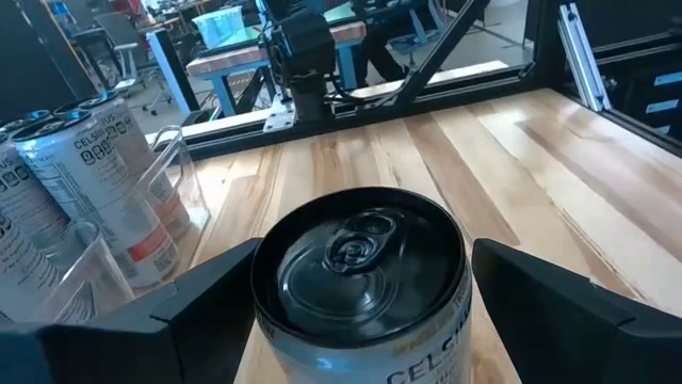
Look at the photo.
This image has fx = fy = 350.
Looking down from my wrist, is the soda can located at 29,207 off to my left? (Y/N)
Y
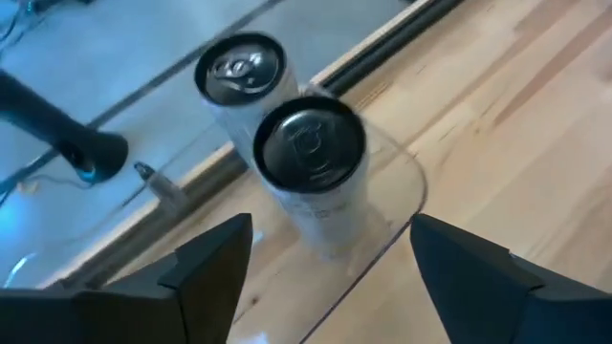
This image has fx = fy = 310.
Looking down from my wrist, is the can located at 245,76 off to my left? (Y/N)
Y
